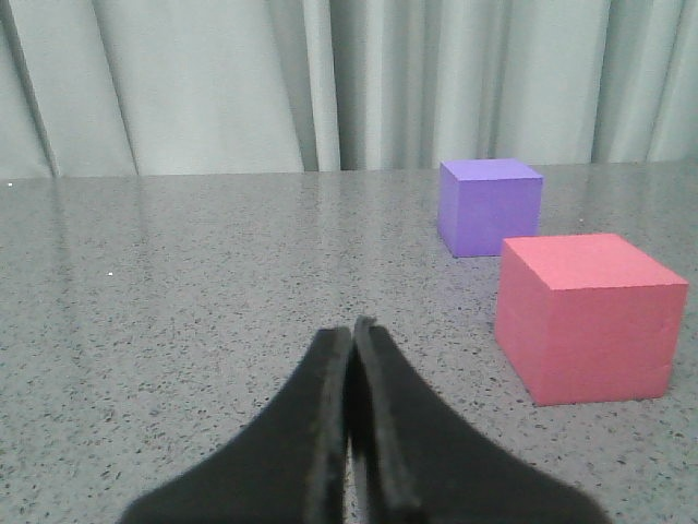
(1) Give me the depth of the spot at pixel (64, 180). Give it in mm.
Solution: Looks like 621 mm.
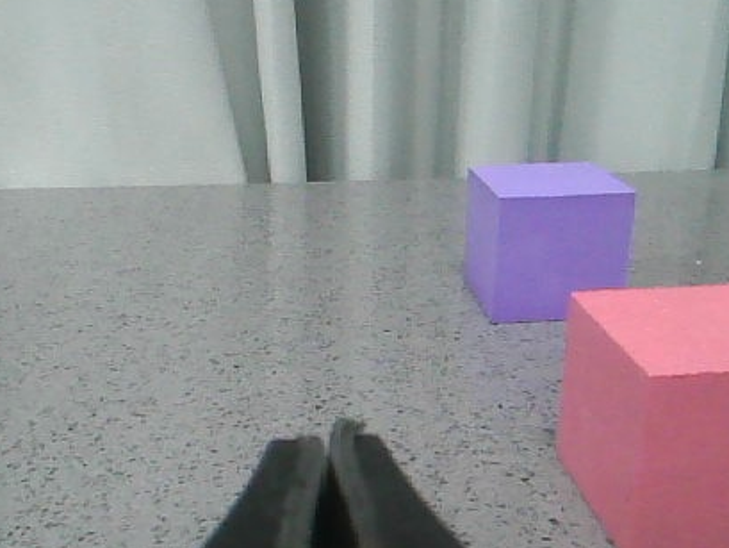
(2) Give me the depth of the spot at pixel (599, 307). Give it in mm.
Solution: Looks like 268 mm.
